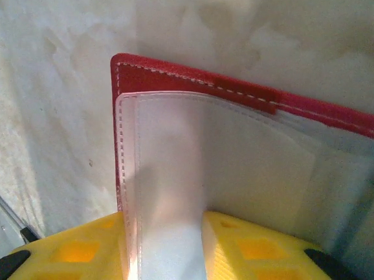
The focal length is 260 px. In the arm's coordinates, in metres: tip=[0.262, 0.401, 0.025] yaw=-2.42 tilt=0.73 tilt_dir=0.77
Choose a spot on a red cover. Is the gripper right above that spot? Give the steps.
Red cover: at (154, 69)
Going straight down, the gripper lands at: (183, 210)
Error right in the picture: about -0.015 m
Error up in the picture: about 0.053 m
Picture right, in the arm's axes = (cos(yaw), sin(yaw)) = (cos(-2.42), sin(-2.42)) = (-0.751, -0.661)
Picture up, in the arm's axes = (-sin(yaw), cos(yaw)) = (0.661, -0.751)
Move = error right * picture right + error up * picture up = -0.015 * (-0.751, -0.661) + 0.053 * (0.661, -0.751) = (0.046, -0.030) m
Goal = tip + move = (0.262, 0.401) + (0.046, -0.030) = (0.308, 0.371) m
Distance to move = sqrt(0.046^2 + (-0.030)^2) = 0.055 m
Lined up (within 0.02 m)? 0.055 >= 0.02, so no
